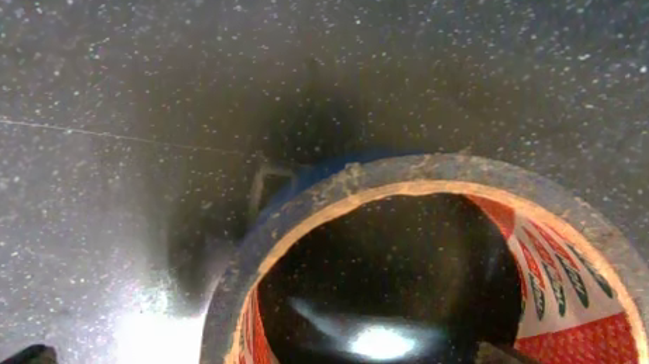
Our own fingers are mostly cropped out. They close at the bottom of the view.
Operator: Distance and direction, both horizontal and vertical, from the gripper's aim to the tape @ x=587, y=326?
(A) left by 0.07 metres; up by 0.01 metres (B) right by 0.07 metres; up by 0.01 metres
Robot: B
